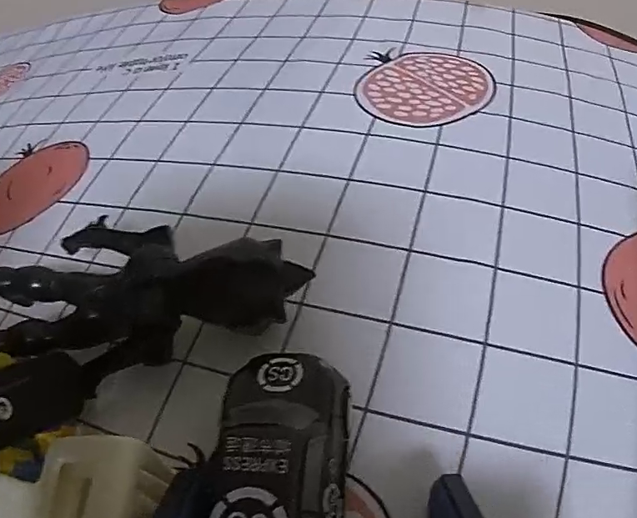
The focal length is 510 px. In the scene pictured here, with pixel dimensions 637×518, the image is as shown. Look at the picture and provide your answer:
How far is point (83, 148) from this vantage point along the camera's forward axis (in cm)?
24.0

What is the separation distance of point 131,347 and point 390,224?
9.5cm

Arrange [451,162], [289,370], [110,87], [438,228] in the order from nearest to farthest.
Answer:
[289,370], [438,228], [451,162], [110,87]

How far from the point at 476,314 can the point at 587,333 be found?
36mm

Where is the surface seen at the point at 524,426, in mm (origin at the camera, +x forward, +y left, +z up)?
(127, -57, -44)

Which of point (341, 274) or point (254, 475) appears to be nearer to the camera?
point (254, 475)

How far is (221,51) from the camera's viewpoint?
0.281 metres

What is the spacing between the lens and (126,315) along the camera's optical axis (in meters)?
0.137

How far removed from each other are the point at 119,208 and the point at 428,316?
0.133 metres

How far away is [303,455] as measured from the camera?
0.104 metres

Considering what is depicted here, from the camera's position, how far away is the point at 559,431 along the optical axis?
125 mm

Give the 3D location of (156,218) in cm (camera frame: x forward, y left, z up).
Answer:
(19.6, 6.4, 1.7)

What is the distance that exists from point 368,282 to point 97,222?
0.116 meters

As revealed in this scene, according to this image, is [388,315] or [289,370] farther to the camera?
[388,315]

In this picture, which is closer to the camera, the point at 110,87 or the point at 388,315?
the point at 388,315

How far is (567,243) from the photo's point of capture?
16.5 centimetres

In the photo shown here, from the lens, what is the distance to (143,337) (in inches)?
5.49

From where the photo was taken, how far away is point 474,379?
138 mm

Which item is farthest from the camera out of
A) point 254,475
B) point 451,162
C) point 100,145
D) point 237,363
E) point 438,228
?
point 100,145

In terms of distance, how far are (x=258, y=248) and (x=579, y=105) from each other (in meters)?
0.173

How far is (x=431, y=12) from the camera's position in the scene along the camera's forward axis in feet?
0.930

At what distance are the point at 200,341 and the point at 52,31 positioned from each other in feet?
1.218

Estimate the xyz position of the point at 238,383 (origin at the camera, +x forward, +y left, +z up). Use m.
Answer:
(0.127, 0.021, -0.031)
